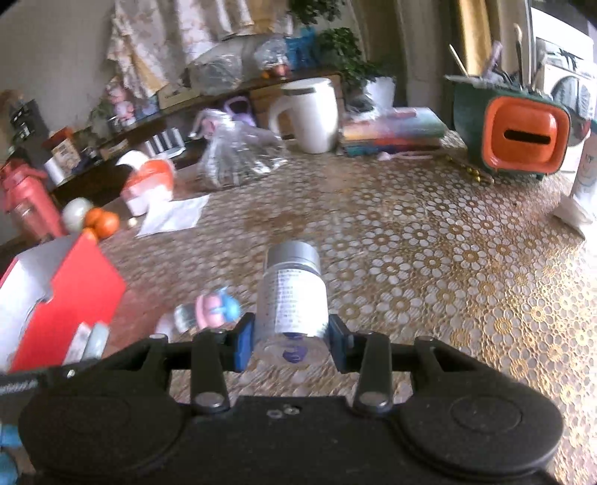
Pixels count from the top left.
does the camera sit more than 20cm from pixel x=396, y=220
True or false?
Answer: true
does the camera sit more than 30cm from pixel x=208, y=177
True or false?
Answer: true
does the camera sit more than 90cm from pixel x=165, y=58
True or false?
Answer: true
